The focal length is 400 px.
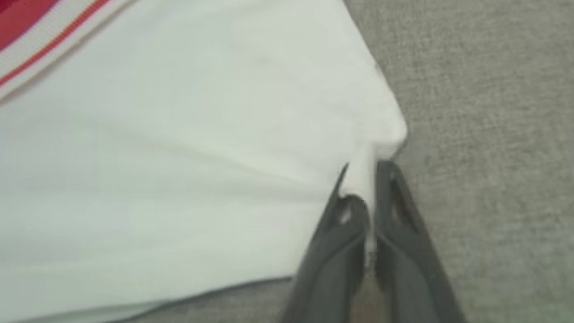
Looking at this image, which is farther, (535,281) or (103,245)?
(103,245)

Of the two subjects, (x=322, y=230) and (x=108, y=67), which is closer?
(x=322, y=230)

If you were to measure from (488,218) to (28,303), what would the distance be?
0.105 m

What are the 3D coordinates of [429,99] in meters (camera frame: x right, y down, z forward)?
(0.037, -0.016, 0.099)

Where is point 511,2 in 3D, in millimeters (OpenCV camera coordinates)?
(67, -49, 108)

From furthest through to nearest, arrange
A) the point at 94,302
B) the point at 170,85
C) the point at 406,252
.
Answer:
the point at 170,85 → the point at 94,302 → the point at 406,252

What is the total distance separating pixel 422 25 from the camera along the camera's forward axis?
0.366 feet

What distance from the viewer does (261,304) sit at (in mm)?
88

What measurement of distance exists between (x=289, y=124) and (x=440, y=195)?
43 mm

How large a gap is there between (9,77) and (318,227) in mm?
104

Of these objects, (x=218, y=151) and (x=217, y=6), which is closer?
(x=218, y=151)

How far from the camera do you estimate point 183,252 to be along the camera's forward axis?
0.098 meters

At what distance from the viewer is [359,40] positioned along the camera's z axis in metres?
0.114

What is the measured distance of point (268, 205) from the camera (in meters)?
0.097

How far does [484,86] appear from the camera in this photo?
0.096 meters

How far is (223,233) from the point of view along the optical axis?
0.097 meters

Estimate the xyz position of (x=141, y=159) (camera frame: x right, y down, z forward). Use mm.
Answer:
(-36, -1, 111)

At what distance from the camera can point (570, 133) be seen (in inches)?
3.29

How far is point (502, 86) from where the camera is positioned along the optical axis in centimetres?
9.5

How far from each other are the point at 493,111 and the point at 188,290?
0.083 meters

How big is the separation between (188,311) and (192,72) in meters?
0.065

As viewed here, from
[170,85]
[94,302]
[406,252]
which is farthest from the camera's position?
[170,85]

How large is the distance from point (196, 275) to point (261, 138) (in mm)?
36
